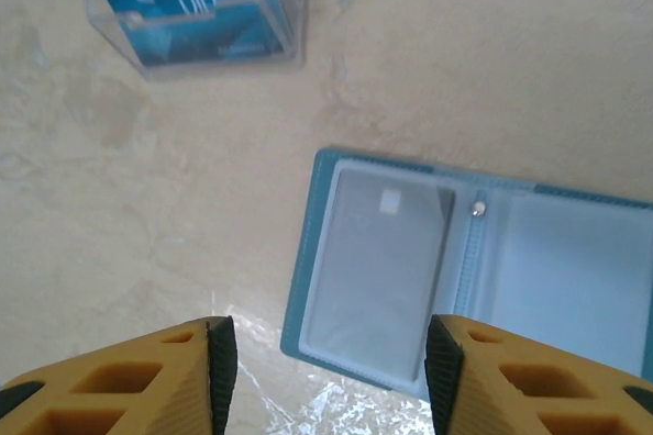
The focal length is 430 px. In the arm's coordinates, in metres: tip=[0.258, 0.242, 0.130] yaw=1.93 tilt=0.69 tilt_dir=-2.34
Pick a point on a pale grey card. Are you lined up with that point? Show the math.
Pale grey card: at (375, 270)
Where the gripper would land, going straight down: (412, 287)
Error right in the picture ≈ -0.016 m
Error up in the picture ≈ 0.007 m
Picture right, in the arm's axes = (cos(yaw), sin(yaw)) = (cos(1.93), sin(1.93)) = (-0.352, 0.936)
Picture up, in the arm's axes = (-sin(yaw), cos(yaw)) = (-0.936, -0.352)
Move = error right * picture right + error up * picture up = -0.016 * (-0.352, 0.936) + 0.007 * (-0.936, -0.352) = (-0.001, -0.017) m
New position = tip + move = (0.258, 0.242) + (-0.001, -0.017) = (0.257, 0.225) m
Length of the move = sqrt((-0.001)^2 + (-0.017)^2) = 0.017 m
Lined up (within 0.02 m)? 0.017 < 0.02, so yes
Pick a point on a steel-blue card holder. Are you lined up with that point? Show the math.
Steel-blue card holder: at (496, 259)
Where the gripper would land, going straight down: (412, 287)
Error right in the picture ≈ 0.036 m
Error up in the picture ≈ 0.013 m
Picture right, in the arm's axes = (cos(yaw), sin(yaw)) = (cos(1.93), sin(1.93)) = (-0.352, 0.936)
Picture up, in the arm's axes = (-sin(yaw), cos(yaw)) = (-0.936, -0.352)
Move = error right * picture right + error up * picture up = 0.036 * (-0.352, 0.936) + 0.013 * (-0.936, -0.352) = (-0.025, 0.029) m
New position = tip + move = (0.258, 0.242) + (-0.025, 0.029) = (0.233, 0.271) m
Length of the move = sqrt((-0.025)^2 + 0.029^2) = 0.038 m
Lined up (within 0.02 m)? 0.038 >= 0.02, so no
